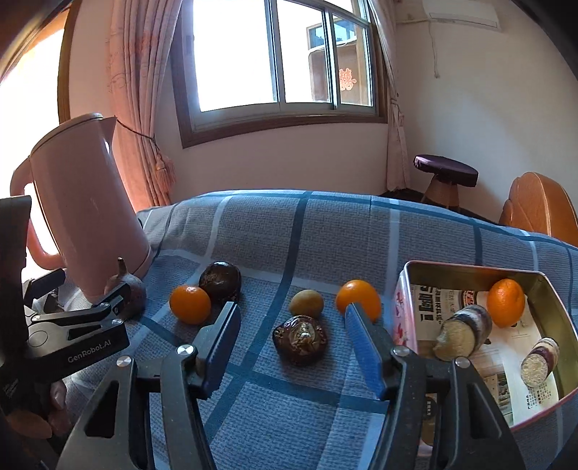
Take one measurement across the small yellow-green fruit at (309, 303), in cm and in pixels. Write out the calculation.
True size ≈ 2.8 cm
Edge pixels: (290, 301), (324, 305)
Size in pixels = √((324 - 290)² + (305 - 301)²) = 34 px
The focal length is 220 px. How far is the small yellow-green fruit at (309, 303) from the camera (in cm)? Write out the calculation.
Depth = focal length × true size / size in pixels = 220 × 2.8 / 34 = 18.1 cm
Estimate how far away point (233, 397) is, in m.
0.131
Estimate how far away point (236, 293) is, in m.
0.207
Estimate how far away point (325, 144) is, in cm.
140.4
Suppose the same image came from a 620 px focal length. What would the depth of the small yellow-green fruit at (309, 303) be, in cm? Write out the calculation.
Depth = focal length × true size / size in pixels = 620 × 2.8 / 34 = 51.1 cm
